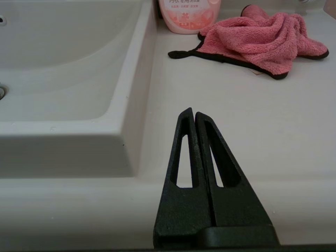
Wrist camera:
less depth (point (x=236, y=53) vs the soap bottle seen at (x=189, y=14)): point (x=236, y=53)
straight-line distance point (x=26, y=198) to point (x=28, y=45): 36 cm
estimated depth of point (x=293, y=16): 31 cm
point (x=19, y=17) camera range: 41 cm
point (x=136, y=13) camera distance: 38 cm
